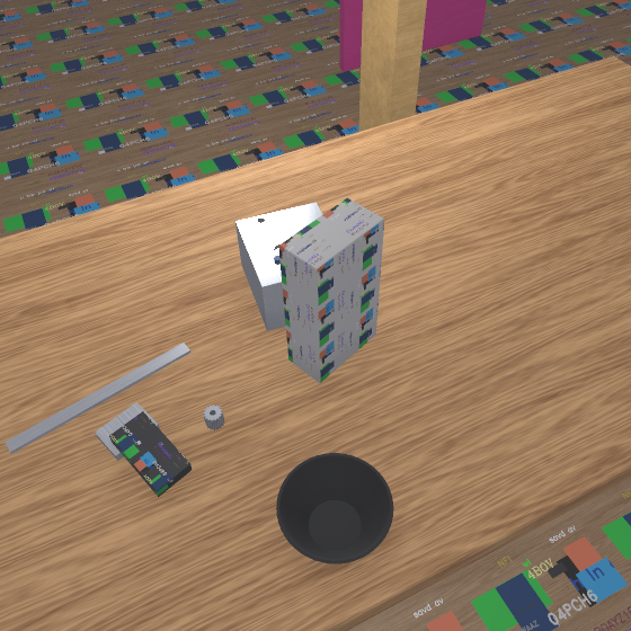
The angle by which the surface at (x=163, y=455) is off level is 9 degrees.
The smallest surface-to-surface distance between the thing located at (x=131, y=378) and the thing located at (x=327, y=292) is 12 cm.
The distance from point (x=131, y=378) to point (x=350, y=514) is 30 cm.
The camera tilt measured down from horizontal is 48 degrees.
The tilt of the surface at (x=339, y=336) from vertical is 0 degrees.
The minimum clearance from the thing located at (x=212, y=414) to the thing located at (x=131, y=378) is 9 cm.
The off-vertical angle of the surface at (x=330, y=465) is 27 degrees.
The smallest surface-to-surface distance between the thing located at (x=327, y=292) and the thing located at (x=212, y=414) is 11 cm.
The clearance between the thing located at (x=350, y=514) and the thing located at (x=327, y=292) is 12 cm.
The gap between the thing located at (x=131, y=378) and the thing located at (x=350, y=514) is 23 cm.
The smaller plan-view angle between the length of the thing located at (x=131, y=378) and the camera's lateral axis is 38 degrees.
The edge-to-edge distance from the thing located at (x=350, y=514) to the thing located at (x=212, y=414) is 12 cm.
